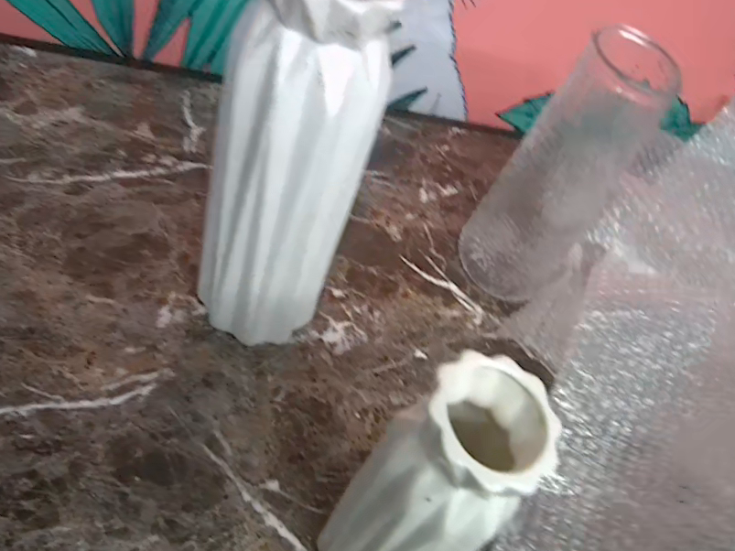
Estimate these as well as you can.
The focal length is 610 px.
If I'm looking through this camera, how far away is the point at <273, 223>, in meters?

0.330 m

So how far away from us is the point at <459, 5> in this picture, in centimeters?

57.2 cm

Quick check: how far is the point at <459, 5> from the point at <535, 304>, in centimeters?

27.1 cm

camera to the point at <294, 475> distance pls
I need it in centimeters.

37.8 cm

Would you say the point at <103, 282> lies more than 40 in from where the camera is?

No

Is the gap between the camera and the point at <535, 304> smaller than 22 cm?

No

